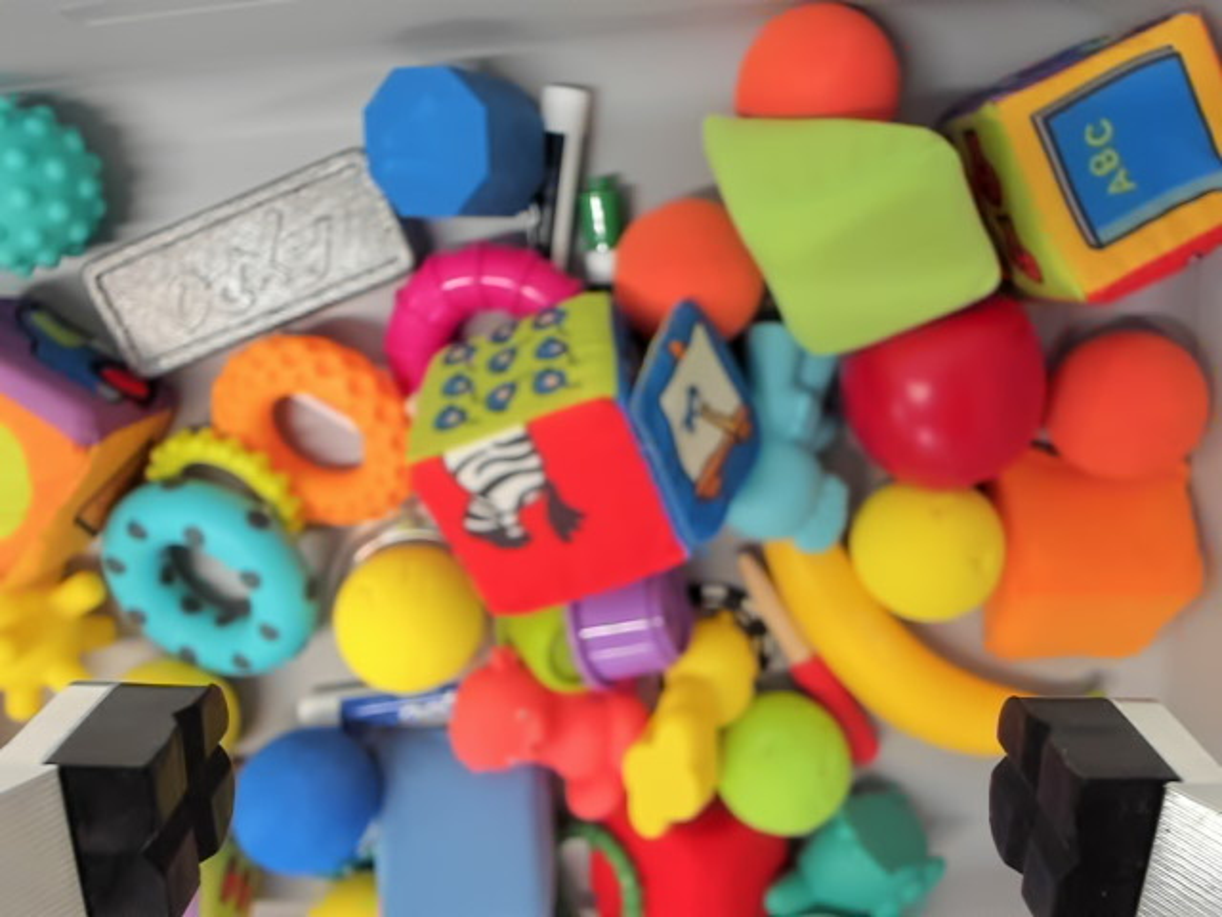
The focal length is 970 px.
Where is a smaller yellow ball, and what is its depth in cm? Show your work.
Location: (927, 549)
Endpoints: (851, 548), (1003, 560)
Size in pixels = sqrt((1003 - 851)^2 + (560 - 548)^2) = 152 px
Real size: about 6.2 cm
Distance from the camera = focal length * real size / size in pixels = 970 * 6.2 / 152 = 39.6 cm
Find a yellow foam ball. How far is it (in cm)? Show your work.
Location: (409, 612)
Endpoints: (374, 556), (438, 684)
Size in pixels = sqrt((438 - 374)^2 + (684 - 556)^2) = 143 px
Real size: about 5.9 cm
Distance from the camera = focal length * real size / size in pixels = 970 * 5.9 / 143 = 40.0 cm
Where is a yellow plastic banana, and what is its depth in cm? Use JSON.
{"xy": [930, 698], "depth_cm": 43.5}
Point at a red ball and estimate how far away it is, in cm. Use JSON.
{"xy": [944, 400], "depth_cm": 36.6}
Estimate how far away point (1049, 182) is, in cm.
33.8
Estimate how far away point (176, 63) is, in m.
0.370
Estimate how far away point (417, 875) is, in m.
0.425
